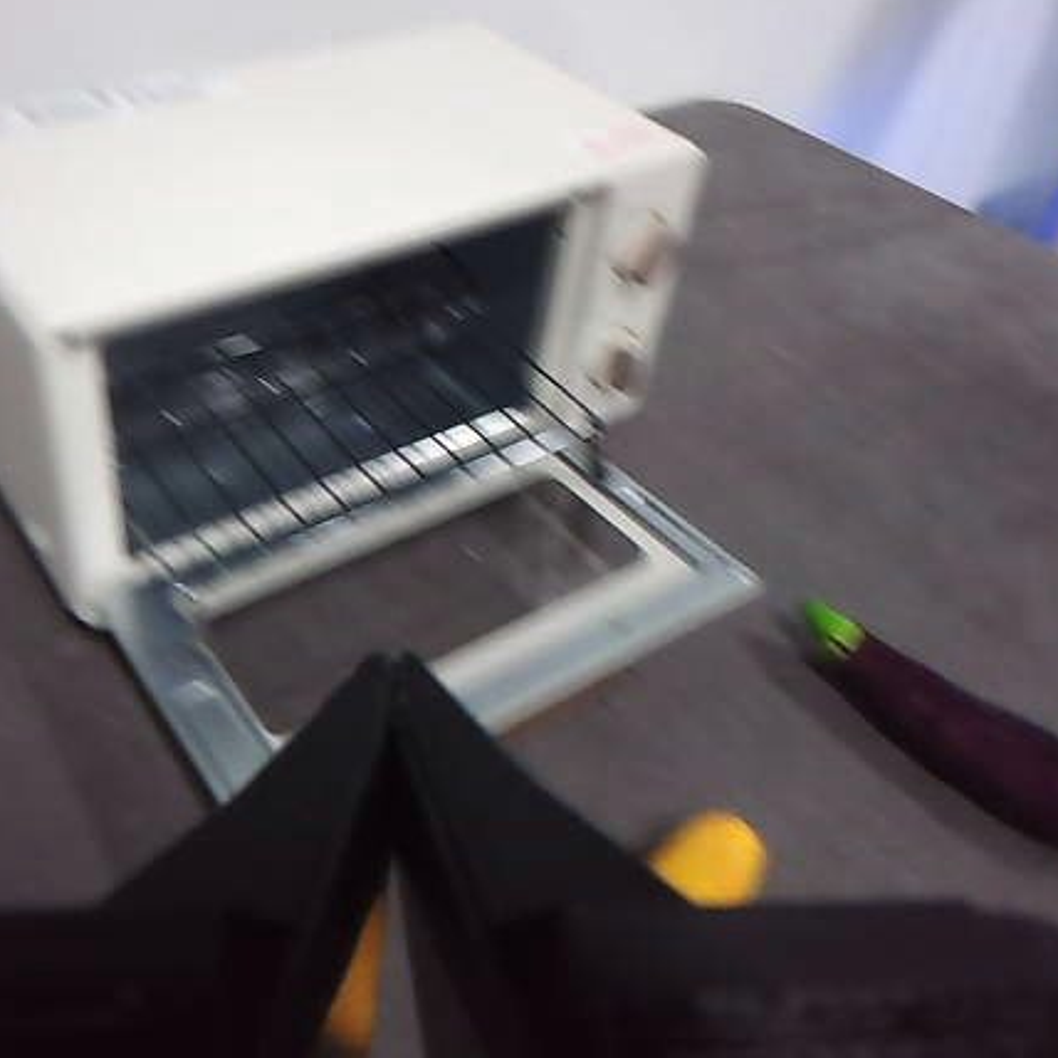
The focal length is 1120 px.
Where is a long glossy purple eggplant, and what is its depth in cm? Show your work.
Location: (1044, 784)
Opposite edges: (941, 777), (983, 701)
Apparent size = sqrt((983 - 941)^2 + (777 - 701)^2) = 87 px
Real size ≈ 4.1 cm
Distance from the camera = focal length * real size / apparent size = 1120 * 4.1 / 87 = 52.8 cm
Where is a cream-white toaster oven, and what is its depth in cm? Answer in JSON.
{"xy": [290, 315], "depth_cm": 72.8}
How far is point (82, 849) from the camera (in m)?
0.488
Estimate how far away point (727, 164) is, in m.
1.048
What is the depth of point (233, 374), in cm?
70.1
